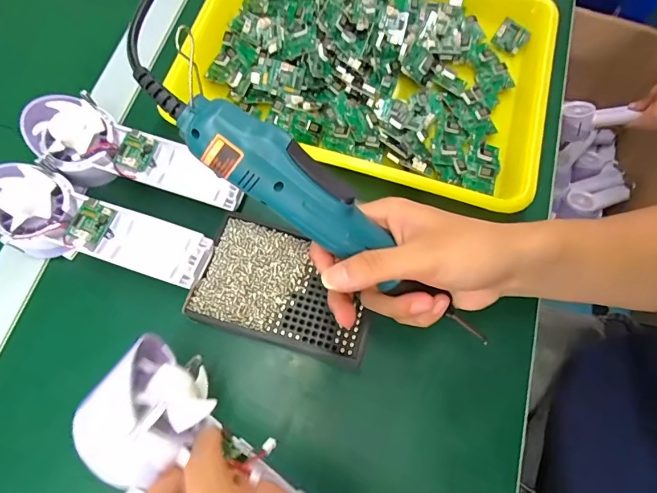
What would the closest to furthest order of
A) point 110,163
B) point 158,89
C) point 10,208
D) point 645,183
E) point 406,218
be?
point 158,89 < point 406,218 < point 10,208 < point 110,163 < point 645,183

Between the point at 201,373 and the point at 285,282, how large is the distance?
0.318ft

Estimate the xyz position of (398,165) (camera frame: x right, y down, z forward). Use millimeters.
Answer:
(61, -71, 365)

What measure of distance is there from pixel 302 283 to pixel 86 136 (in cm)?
20.7

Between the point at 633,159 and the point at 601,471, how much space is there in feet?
2.79

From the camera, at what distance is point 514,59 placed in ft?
1.39

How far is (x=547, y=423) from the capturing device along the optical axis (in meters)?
0.39

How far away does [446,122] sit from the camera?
1.234 ft

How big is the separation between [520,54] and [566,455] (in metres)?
0.38

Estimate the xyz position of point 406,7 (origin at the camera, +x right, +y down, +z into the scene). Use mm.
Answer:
(79, -242, 421)

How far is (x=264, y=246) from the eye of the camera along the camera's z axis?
331 millimetres

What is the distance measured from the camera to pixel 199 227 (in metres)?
0.32

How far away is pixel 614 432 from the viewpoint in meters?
0.35

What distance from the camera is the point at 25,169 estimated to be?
31.6 centimetres

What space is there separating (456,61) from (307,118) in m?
0.17

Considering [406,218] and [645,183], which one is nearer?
[406,218]

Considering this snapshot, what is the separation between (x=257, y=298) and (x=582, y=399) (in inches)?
12.09

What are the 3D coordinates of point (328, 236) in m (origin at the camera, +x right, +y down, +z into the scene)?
(0.000, -0.006, 0.254)

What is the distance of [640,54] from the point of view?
87.9 cm

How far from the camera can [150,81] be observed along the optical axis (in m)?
0.23

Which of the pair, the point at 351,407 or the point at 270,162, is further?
the point at 351,407

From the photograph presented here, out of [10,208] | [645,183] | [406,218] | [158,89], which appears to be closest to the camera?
[158,89]

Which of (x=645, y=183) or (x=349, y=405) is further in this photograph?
(x=645, y=183)
